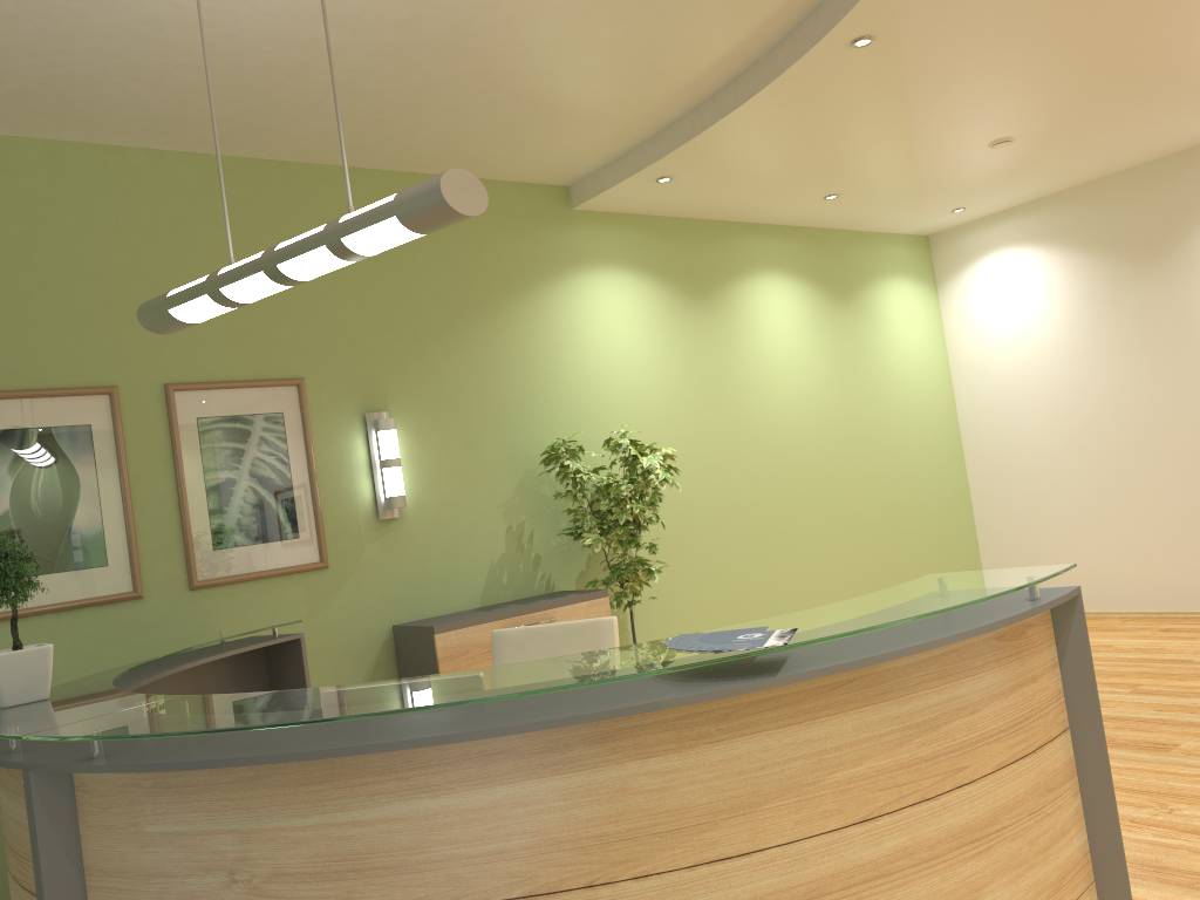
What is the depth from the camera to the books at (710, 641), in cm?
227.4
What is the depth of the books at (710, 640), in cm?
229.2
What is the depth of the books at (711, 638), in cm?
232.8
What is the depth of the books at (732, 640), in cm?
220.4
